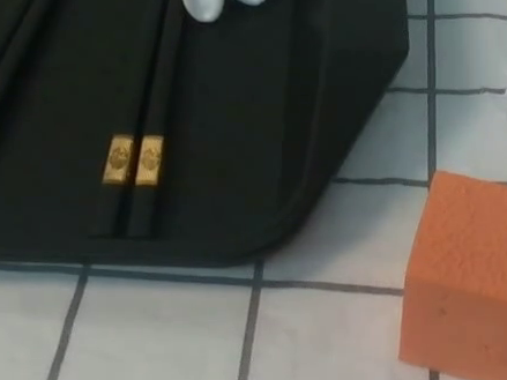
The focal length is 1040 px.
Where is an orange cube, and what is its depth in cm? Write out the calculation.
Pixel: (484, 280)
Opposite edges: (461, 378), (504, 185)
Size in pixels = √((504 − 461)² + (378 − 185)²) = 198 px
Real size ≈ 4.6 cm
Depth = focal length × real size ÷ size in pixels = 1040 × 4.6 ÷ 198 = 24.2 cm
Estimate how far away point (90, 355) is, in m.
0.256
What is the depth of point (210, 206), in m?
0.289
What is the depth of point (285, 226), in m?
0.273
